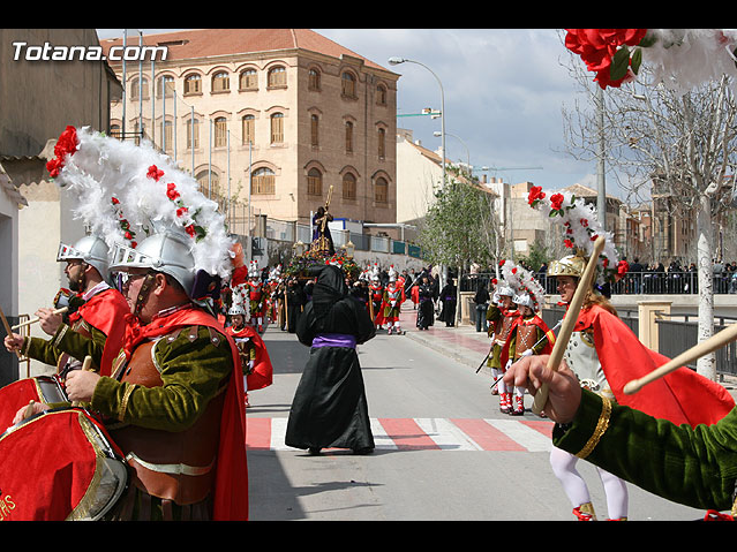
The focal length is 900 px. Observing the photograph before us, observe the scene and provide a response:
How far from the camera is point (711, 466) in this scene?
2.48 metres

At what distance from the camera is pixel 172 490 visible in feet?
12.2

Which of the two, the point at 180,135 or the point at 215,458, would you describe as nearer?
the point at 215,458

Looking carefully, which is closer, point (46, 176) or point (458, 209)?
point (46, 176)

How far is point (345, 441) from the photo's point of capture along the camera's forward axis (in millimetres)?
9517

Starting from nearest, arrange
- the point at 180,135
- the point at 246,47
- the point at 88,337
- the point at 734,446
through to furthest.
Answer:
the point at 734,446 → the point at 88,337 → the point at 180,135 → the point at 246,47

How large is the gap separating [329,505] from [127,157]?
3536 mm

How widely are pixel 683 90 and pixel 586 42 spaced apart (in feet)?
1.38

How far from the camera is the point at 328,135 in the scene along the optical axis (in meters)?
73.4

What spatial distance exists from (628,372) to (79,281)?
150 inches

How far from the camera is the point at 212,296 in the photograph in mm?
4277

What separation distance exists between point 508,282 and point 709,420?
31.6 ft

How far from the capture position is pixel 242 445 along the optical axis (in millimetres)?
3967

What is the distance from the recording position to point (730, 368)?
14.3 metres

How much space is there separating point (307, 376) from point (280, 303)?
24361 millimetres

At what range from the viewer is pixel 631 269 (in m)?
37.2

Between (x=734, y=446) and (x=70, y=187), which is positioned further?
(x=70, y=187)

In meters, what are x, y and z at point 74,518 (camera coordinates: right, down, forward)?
(-1.12, 0.92, 3.41)

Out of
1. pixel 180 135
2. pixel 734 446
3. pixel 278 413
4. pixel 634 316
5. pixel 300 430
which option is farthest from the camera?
pixel 180 135

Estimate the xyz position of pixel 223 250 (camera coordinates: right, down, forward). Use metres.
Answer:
(-0.69, -0.12, 4.23)

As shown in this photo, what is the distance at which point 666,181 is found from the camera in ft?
46.7

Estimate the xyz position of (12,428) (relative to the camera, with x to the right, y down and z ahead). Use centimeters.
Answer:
(-144, 61, 361)

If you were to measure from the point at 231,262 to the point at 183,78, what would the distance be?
234 feet
